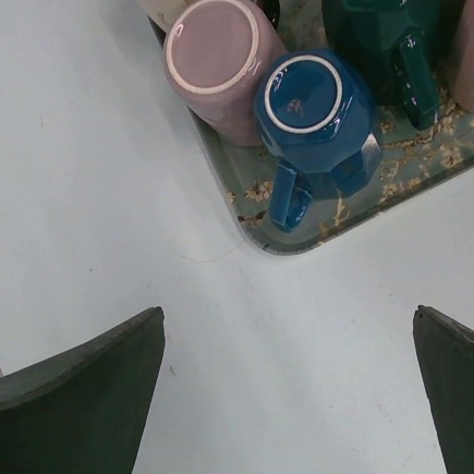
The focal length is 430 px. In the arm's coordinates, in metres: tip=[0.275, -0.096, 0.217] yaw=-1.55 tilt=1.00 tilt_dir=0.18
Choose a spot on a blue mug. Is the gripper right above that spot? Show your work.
Blue mug: pixel (315, 108)
Spot straight below the gripper: (355, 309)
Gap right in the image ≈ -0.008 m
Gap up in the image ≈ 0.117 m
Image right, in the arm's axes = (cos(yaw), sin(yaw)) = (cos(-1.55), sin(-1.55)) = (0.021, -1.000)
Image up, in the arm's axes = (-sin(yaw), cos(yaw)) = (1.000, 0.021)
Move = gap right × image right + gap up × image up = -0.008 × (0.021, -1.000) + 0.117 × (1.000, 0.021) = (0.117, 0.010) m
Goal = tip + move = (0.275, -0.096) + (0.117, 0.010) = (0.392, -0.086) m
Distance to move = √(0.117² + 0.010²) = 0.117 m
Lined up (within 0.02 m)? 0.117 ≥ 0.02, so no
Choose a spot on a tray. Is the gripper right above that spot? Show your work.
Tray: pixel (422, 160)
Spot straight below the gripper: (355, 309)
Gap right in the image ≈ 0.056 m
Gap up in the image ≈ 0.117 m
Image right, in the arm's axes = (cos(yaw), sin(yaw)) = (cos(-1.55), sin(-1.55)) = (0.021, -1.000)
Image up, in the arm's axes = (-sin(yaw), cos(yaw)) = (1.000, 0.021)
Move = gap right × image right + gap up × image up = 0.056 × (0.021, -1.000) + 0.117 × (1.000, 0.021) = (0.118, -0.054) m
Goal = tip + move = (0.275, -0.096) + (0.118, -0.054) = (0.393, -0.150) m
Distance to move = √(0.118² + (-0.054)²) = 0.130 m
Lined up (within 0.02 m)? 0.130 ≥ 0.02, so no
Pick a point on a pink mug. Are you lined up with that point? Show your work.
Pink mug: pixel (222, 44)
Spot straight below the gripper: (355, 309)
Gap right in the image ≈ -0.076 m
Gap up in the image ≈ 0.185 m
Image right, in the arm's axes = (cos(yaw), sin(yaw)) = (cos(-1.55), sin(-1.55)) = (0.021, -1.000)
Image up, in the arm's axes = (-sin(yaw), cos(yaw)) = (1.000, 0.021)
Move = gap right × image right + gap up × image up = -0.076 × (0.021, -1.000) + 0.185 × (1.000, 0.021) = (0.183, 0.080) m
Goal = tip + move = (0.275, -0.096) + (0.183, 0.080) = (0.458, -0.016) m
Distance to move = √(0.183² + 0.080²) = 0.200 m
Lined up (within 0.02 m)? 0.200 ≥ 0.02, so no
